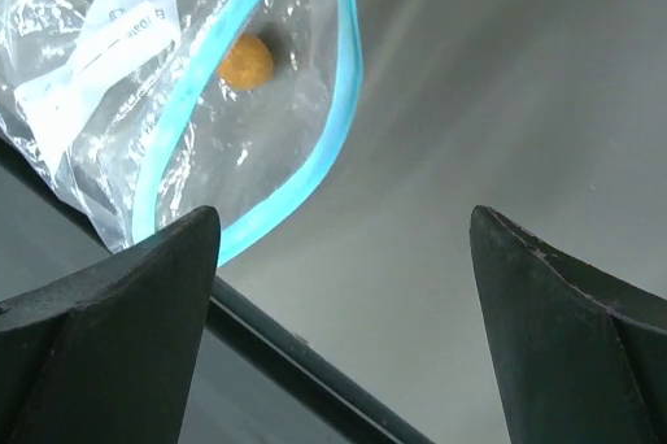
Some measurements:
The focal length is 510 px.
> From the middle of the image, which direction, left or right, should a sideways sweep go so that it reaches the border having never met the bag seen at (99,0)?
right
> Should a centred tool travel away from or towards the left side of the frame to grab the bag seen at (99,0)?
towards
